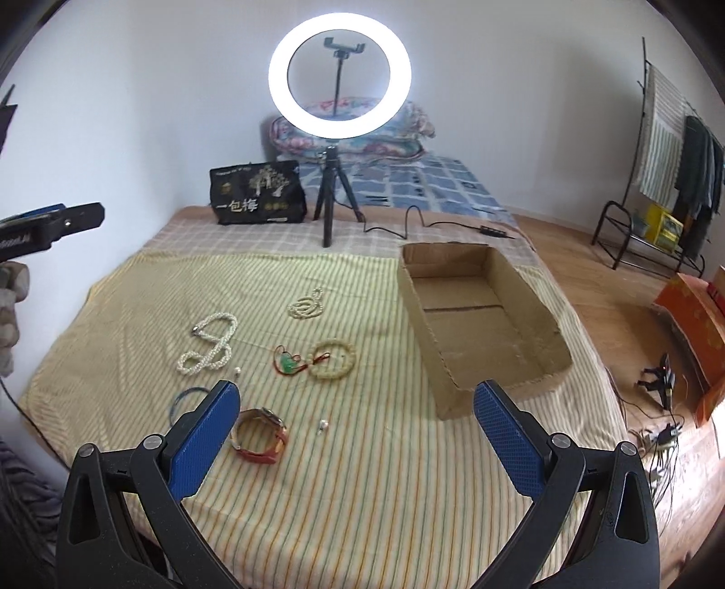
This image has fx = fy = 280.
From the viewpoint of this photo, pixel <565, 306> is 39 cm away.
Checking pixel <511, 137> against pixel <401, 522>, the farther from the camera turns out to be pixel <511, 137>.
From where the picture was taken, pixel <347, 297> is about 42 cm away.
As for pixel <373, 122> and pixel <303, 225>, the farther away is pixel <303, 225>.
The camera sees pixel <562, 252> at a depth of 128 cm.
